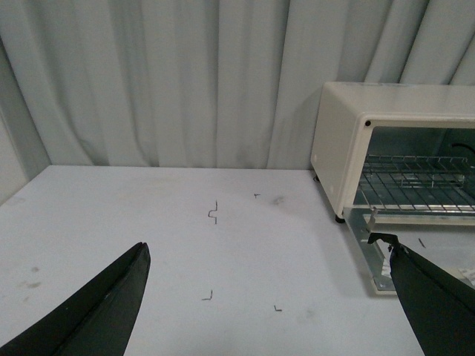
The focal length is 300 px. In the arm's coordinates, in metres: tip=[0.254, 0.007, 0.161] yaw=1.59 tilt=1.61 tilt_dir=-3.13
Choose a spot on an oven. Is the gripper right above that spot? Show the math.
Oven: at (349, 142)
Spot straight below the gripper: below the picture
Offset right in the picture ≈ 0.159 m
Offset up in the picture ≈ 0.327 m
Picture right, in the arm's axes = (cos(yaw), sin(yaw)) = (cos(1.59), sin(1.59)) = (-0.019, 1.000)
Picture up, in the arm's axes = (-sin(yaw), cos(yaw)) = (-1.000, -0.019)
Move = offset right · picture right + offset up · picture up = 0.159 · (-0.019, 1.000) + 0.327 · (-1.000, -0.019) = (-0.330, 0.153) m
Target = tip + move = (0.254, 0.007) + (-0.330, 0.153) = (-0.076, 0.160) m
Distance to move = √((-0.330)² + 0.153²) = 0.364 m
Lined up (within 0.02 m)? 0.364 ≥ 0.02, so no
